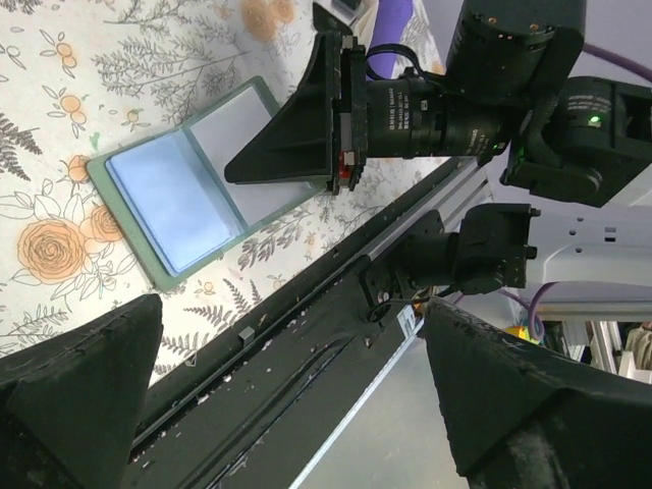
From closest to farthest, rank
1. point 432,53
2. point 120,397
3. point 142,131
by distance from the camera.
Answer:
point 120,397 → point 142,131 → point 432,53

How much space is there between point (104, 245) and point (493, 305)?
2.058ft

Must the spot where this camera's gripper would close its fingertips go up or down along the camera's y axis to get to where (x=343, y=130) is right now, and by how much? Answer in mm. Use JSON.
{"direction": "up", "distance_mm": 100}

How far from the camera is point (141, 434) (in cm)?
29.2

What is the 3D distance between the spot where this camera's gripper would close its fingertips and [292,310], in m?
0.268

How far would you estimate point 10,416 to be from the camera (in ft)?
0.219

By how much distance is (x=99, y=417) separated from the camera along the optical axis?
98mm

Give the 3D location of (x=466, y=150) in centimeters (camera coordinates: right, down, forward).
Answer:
(10.1, -6.8, 32.5)

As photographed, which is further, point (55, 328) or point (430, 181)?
point (430, 181)

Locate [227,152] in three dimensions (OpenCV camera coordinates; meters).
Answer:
(-0.084, -0.078, 0.367)

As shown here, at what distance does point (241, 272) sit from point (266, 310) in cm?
4.3

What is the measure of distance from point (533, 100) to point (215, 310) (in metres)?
0.271

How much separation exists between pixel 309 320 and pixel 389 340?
0.133 meters

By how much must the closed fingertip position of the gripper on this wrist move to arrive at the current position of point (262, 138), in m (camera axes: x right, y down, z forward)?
(-0.033, -0.097, 0.165)

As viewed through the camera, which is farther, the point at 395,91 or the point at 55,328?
the point at 395,91

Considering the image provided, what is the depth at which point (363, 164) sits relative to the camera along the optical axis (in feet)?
1.003

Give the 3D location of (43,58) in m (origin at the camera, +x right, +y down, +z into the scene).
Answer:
(-0.184, -0.121, 0.271)

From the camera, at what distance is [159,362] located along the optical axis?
1.005 ft

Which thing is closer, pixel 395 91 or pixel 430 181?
pixel 395 91

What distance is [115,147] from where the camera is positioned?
0.301 meters

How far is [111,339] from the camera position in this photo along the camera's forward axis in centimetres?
10.4

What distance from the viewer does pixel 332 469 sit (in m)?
0.421

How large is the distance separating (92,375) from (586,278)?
1.477 ft

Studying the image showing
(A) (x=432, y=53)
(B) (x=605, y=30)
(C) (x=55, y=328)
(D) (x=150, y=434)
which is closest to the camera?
(C) (x=55, y=328)

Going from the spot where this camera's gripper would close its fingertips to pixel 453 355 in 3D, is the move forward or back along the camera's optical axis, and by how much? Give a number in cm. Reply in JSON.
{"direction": "back", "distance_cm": 2.8}

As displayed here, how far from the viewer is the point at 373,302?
0.490m

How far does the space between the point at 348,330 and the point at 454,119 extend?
0.801 feet
